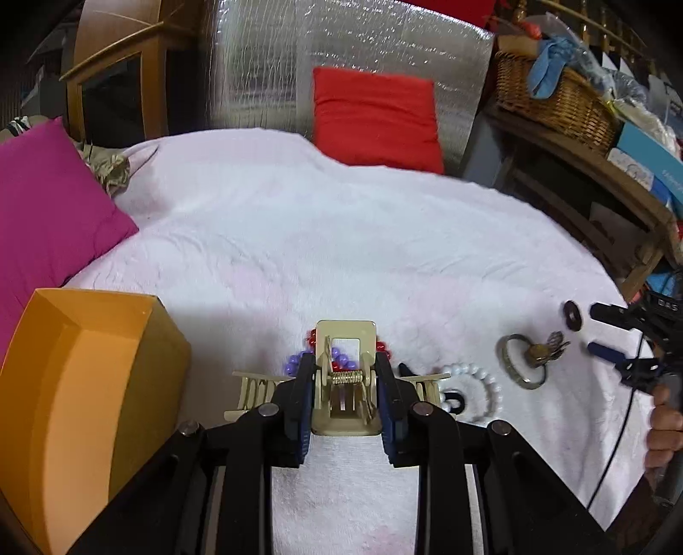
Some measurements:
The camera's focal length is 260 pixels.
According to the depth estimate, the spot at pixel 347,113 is 64 cm from the camera.
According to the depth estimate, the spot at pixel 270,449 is 7 cm from the camera.
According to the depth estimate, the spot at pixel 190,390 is 16 cm from the camera.
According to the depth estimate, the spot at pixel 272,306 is 23 cm from the camera.
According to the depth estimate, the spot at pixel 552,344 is 20 cm from the camera.
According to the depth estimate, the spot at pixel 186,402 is 15 cm from the camera.
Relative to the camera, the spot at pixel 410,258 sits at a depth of 30 cm.
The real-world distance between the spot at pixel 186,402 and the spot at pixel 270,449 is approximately 13 cm.
